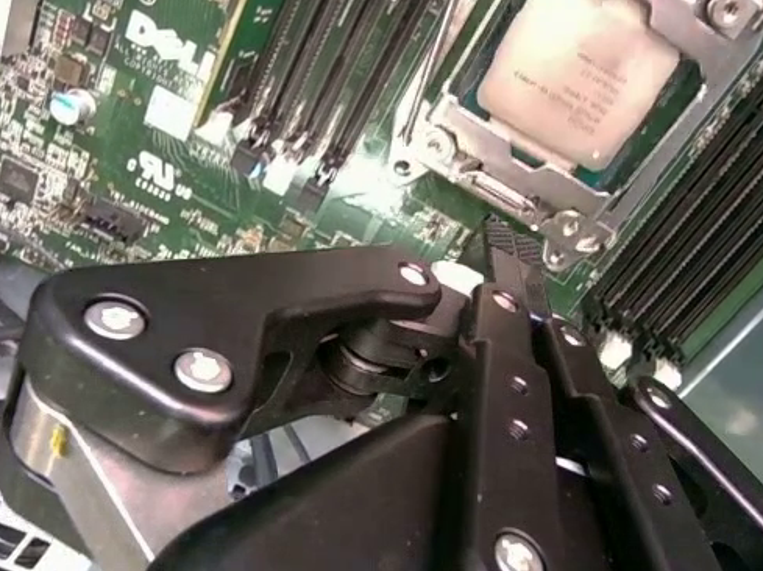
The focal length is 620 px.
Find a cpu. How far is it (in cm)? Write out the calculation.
Pixel: (585, 66)
Edges: (510, 26), (646, 111)
Span in the image = √((646 - 510)² + (111 - 26)²) = 160 px
Real span ≈ 4.3 cm
Distance = focal length × real span / span in the image = 620 × 4.3 / 160 = 16.7 cm
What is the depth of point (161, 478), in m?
0.067
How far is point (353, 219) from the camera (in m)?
0.195
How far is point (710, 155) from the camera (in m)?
0.179
